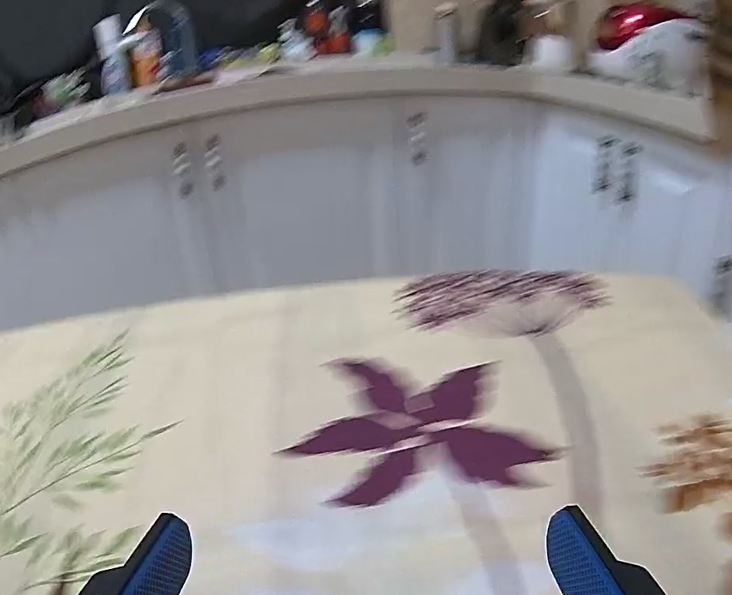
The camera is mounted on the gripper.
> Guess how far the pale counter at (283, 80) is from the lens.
approximately 911 mm
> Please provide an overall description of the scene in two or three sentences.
The view looks across a pale surface decorated with printed plants toward a run of light-coloured cabinets. A counter above the cabinets holds a faucet, several bottles and other assorted items. Two blue and black gripper fingertips are visible at the bottom edge of the view.
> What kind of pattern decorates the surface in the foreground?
Printed flowers and leafy plants
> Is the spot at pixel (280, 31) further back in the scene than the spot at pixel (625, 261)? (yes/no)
yes
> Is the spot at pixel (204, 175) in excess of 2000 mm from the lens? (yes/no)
no
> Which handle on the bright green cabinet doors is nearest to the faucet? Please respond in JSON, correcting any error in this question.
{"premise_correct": false, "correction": "The cabinet doors are white or pale grey, not bright green.", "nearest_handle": "one of the pair of handles on the left"}
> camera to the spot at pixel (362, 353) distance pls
approximately 306 mm
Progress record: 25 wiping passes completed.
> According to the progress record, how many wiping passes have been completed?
The record states that 25 wiping passes have been completed.
